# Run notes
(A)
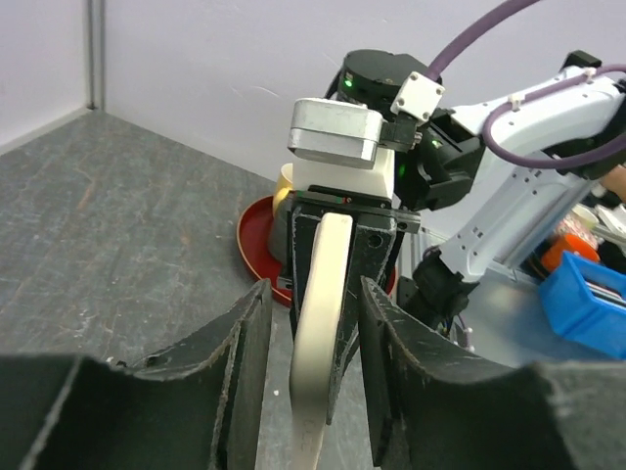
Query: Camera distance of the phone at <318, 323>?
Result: 119 mm.
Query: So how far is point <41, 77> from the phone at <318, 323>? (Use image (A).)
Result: 828 mm.
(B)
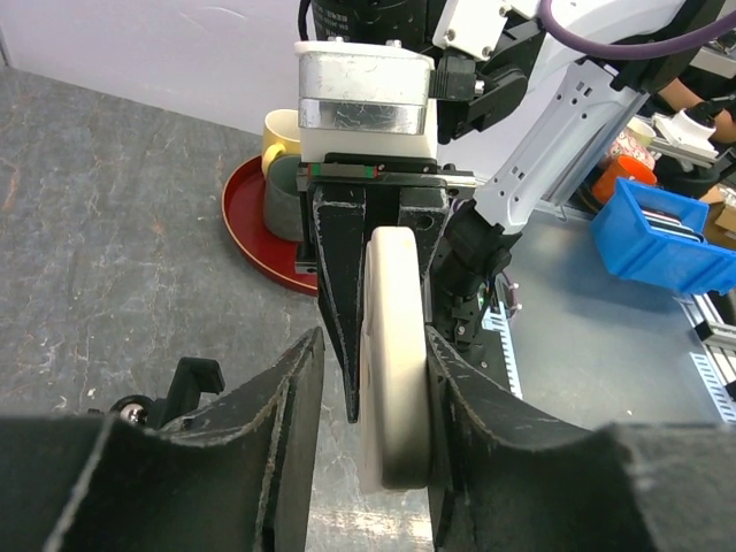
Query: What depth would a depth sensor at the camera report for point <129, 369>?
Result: 456 mm.
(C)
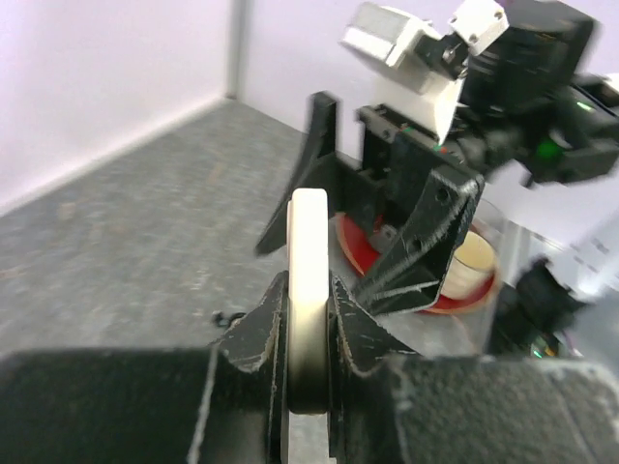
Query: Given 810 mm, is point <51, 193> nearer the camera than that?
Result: Yes.
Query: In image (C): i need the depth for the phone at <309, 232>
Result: 122 mm.
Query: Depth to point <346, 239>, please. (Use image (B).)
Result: 196 mm.
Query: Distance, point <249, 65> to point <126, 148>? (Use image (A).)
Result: 295 mm.
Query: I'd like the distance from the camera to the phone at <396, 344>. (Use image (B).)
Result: 115 mm.
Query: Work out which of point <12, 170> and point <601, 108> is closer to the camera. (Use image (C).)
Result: Point <601, 108>.
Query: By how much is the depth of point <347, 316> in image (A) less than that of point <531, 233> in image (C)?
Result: 596 mm.
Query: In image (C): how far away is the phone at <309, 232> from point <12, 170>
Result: 648 mm.
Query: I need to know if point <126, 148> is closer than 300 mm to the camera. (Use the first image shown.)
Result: No.
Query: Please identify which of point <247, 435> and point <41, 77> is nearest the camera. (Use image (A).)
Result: Point <247, 435>.
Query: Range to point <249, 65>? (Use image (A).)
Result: 757 mm.
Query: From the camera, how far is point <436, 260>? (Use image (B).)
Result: 656 mm.
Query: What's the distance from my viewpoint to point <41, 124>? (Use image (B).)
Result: 640 mm.
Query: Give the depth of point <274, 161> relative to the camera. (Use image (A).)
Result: 864 mm.
